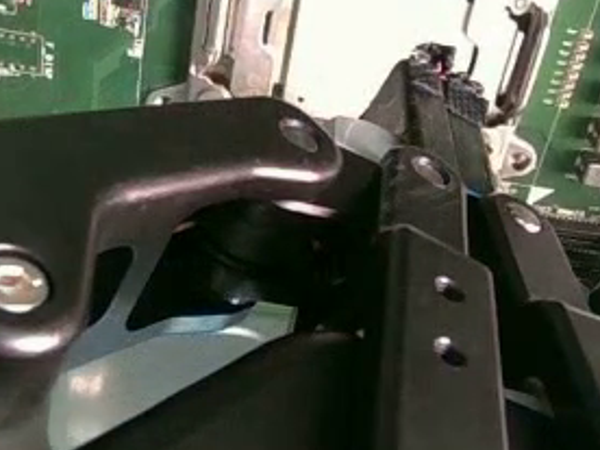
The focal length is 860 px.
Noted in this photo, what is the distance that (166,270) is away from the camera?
4.24 inches

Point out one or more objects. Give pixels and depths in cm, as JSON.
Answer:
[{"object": "cpu", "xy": [368, 5], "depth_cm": 19.5}]

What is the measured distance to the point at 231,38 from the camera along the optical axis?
0.20 meters

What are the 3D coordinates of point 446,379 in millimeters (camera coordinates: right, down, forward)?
(14, 15, 82)

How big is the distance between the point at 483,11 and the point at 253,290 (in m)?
0.11

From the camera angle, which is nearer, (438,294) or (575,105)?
(438,294)

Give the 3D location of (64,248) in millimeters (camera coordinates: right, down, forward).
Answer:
(-22, 2, 81)

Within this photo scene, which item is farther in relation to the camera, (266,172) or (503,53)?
(503,53)

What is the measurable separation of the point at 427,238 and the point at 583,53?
127mm

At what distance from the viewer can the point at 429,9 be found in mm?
196

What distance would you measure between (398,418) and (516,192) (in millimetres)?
168

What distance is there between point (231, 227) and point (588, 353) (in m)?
0.04

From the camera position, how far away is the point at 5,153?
88mm

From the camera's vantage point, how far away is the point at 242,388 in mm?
82

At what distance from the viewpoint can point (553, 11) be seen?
19.8cm

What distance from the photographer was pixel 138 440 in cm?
7.3

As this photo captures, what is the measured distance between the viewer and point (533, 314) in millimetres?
102

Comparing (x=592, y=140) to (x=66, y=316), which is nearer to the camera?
(x=66, y=316)
